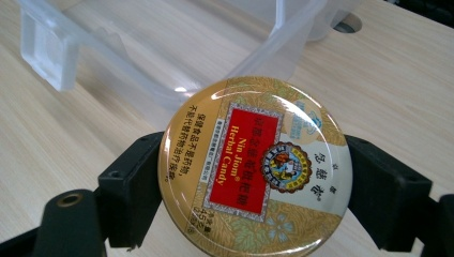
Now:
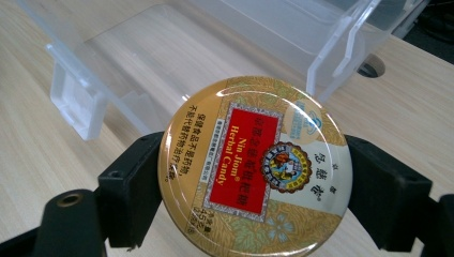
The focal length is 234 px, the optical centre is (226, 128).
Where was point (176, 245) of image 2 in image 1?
hidden
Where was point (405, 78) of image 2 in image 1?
[381, 32]
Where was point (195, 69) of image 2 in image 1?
[173, 32]
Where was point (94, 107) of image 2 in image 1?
[65, 52]
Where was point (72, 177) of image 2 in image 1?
[51, 138]
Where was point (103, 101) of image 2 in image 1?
[73, 45]
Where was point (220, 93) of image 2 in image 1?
moved
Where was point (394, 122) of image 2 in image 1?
[372, 72]
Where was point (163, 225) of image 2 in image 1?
hidden
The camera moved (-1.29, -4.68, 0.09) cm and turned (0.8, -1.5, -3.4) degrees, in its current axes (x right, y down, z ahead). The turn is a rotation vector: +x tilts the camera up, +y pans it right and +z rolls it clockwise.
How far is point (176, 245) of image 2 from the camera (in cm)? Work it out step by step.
Same point in image 1: hidden, so can't triangulate
Depth by eye ≈ 20.8 cm
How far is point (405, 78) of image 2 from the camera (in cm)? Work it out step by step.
Same point in image 1: (381, 32)
Lens distortion: small
With the camera's turn undone = (381, 32) rotated by (-0.8, 1.5, 3.4) degrees = (395, 44)
Parallax in y = 44 − 78 = -34 px
Pixels from centre = 44 − 128 = -84 px
Depth = (focal length × move down − pixels from centre × move ahead) / parallax = (234 × (-4.68) − (-84) × 0.09) / (-34) = (-1095.12 − (-7.56)) / (-34) = -1087.56 / (-34) = 32.0 cm
